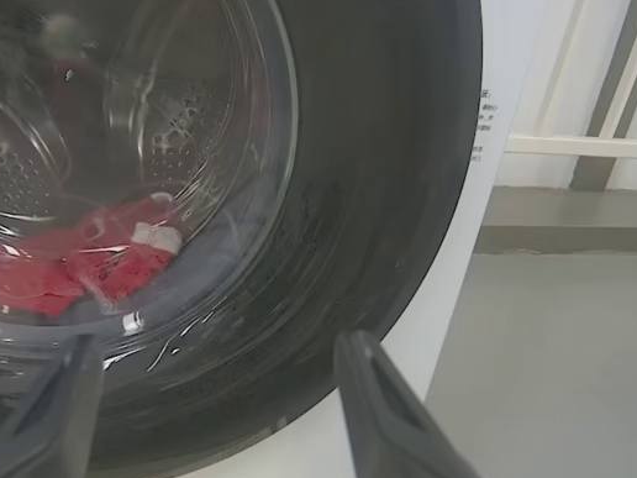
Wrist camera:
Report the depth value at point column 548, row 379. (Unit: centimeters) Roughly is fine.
Roughly 106 centimeters.
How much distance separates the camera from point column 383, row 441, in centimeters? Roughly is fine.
Roughly 8 centimeters.
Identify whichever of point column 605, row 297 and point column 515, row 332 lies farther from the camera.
Point column 605, row 297.
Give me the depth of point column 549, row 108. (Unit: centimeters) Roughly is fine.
Roughly 160 centimeters.
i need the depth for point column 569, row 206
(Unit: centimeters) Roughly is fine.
Roughly 168 centimeters.
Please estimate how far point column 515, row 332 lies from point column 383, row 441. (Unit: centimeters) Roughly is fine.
Roughly 119 centimeters.
